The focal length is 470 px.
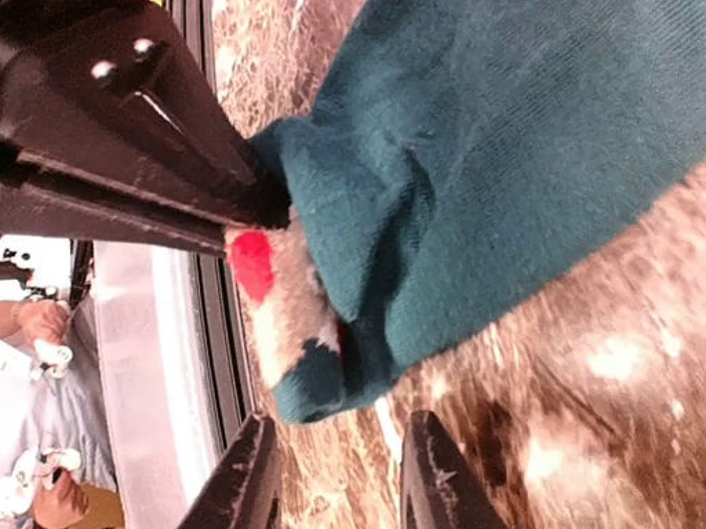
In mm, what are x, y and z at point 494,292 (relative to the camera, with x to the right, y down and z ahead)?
(26, 5, 85)

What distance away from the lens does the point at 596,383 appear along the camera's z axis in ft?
0.233

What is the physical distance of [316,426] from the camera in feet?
0.463

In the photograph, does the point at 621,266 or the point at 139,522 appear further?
the point at 139,522

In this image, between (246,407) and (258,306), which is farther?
(246,407)

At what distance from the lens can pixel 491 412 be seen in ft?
0.291

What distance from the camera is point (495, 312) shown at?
8.7cm

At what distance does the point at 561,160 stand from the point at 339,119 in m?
0.061

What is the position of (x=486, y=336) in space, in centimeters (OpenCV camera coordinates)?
(2.6, 1.4, 9.0)

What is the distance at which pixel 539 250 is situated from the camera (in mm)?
79

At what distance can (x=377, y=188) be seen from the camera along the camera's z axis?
102mm

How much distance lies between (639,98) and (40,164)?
123 millimetres

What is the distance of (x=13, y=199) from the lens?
0.300ft

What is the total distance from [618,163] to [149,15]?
0.406 feet

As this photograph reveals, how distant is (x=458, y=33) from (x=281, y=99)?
0.083 m

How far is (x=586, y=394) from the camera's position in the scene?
0.072m

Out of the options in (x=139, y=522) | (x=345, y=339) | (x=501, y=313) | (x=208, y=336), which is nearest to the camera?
(x=501, y=313)

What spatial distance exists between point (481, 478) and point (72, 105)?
114 mm

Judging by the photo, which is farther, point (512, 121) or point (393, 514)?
point (393, 514)

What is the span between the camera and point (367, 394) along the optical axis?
0.356 feet

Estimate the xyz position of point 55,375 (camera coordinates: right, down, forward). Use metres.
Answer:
(-0.628, 0.234, 0.846)

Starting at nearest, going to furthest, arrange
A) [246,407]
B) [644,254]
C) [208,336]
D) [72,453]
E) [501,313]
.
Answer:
[644,254], [501,313], [246,407], [208,336], [72,453]

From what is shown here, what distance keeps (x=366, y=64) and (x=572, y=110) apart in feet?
0.192
